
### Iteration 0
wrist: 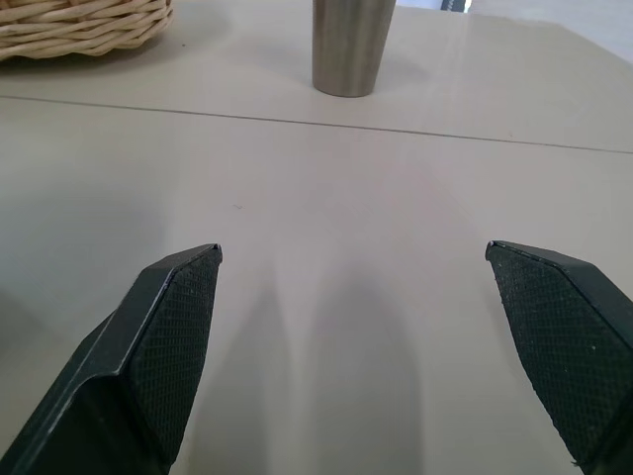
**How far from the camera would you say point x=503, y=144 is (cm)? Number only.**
24.6

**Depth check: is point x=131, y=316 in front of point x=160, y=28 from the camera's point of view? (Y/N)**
Y

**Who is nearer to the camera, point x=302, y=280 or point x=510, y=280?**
point x=510, y=280


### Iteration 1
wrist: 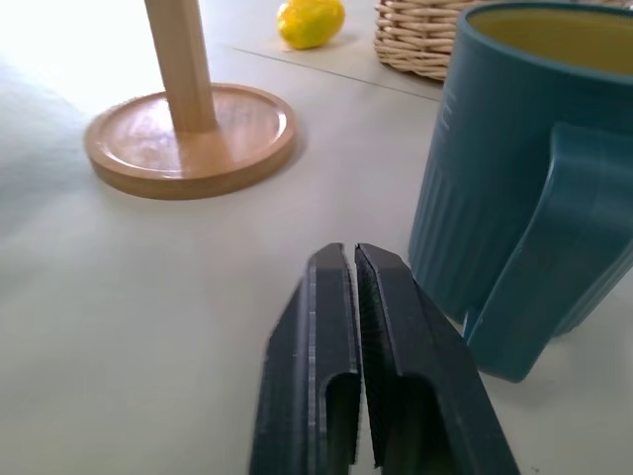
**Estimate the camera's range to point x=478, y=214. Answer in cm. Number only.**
12.0

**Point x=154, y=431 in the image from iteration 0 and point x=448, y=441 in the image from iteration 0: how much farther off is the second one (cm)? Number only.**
4.5

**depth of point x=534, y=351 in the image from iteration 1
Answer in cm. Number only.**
11.2

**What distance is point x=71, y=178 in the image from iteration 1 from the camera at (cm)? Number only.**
22.9

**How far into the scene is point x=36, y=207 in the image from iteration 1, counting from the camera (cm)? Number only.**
20.9

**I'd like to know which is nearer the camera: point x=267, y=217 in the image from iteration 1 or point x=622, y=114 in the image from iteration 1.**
point x=622, y=114 in the image from iteration 1

